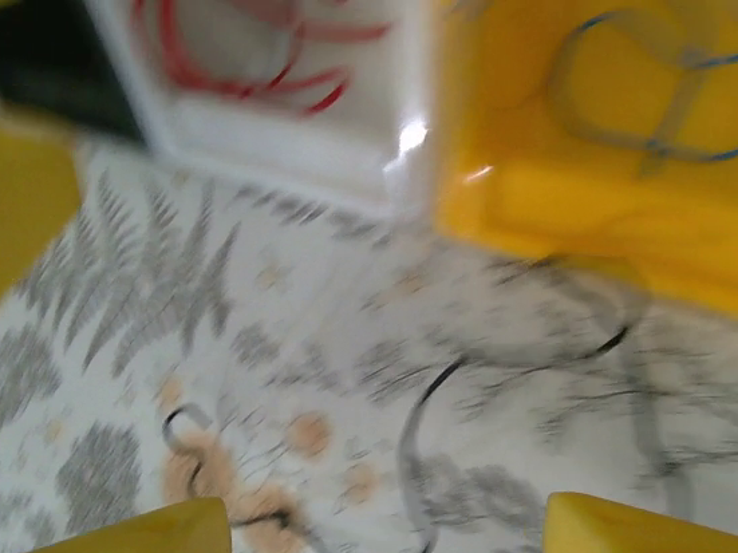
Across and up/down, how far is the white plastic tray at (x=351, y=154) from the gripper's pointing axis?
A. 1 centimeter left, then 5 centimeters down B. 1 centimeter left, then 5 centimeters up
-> B. 1 centimeter left, then 5 centimeters up
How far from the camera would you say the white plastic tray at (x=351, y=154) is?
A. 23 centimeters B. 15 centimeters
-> B. 15 centimeters
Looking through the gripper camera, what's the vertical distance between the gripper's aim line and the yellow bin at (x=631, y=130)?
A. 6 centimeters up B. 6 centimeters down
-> A. 6 centimeters up
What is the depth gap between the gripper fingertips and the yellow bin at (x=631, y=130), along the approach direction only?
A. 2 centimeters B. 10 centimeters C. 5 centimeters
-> B. 10 centimeters
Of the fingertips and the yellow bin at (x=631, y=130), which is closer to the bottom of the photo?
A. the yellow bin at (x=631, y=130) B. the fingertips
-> B. the fingertips
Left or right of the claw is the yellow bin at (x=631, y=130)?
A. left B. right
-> B. right
